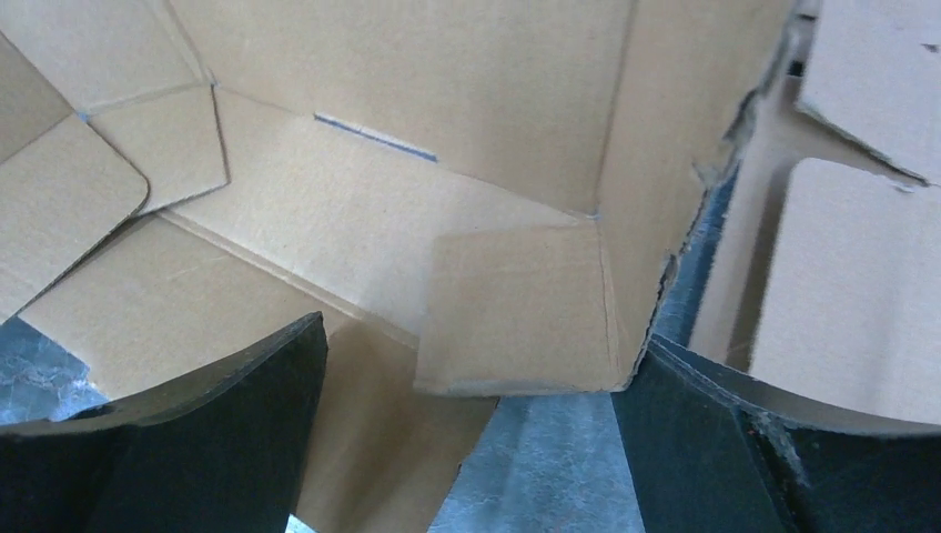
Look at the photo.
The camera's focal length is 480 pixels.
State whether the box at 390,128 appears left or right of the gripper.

left

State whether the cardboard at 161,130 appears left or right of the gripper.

left

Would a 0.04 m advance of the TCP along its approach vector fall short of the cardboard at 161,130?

yes

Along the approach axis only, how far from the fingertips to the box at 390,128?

6.5 cm

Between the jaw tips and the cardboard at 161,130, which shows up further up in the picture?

the cardboard at 161,130

